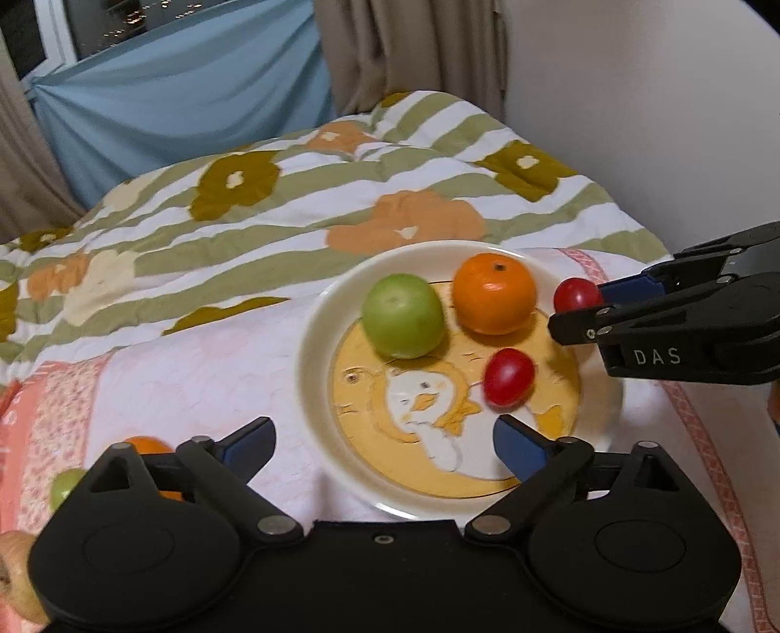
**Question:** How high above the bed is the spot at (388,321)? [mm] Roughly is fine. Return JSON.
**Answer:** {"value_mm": 37}

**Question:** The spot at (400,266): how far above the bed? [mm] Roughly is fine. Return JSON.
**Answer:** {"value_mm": 21}

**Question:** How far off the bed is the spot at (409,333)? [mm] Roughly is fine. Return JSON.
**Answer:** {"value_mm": 30}

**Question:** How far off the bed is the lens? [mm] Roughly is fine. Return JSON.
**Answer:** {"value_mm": 196}

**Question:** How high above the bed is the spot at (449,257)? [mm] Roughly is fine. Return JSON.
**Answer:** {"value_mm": 20}

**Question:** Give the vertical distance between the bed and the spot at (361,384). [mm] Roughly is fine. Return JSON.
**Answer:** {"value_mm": 0}

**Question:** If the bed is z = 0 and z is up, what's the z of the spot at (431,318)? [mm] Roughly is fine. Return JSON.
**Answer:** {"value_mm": 33}

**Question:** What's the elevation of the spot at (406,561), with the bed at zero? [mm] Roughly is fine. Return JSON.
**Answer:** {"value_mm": 131}

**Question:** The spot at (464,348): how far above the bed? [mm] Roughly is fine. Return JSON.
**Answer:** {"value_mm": 0}

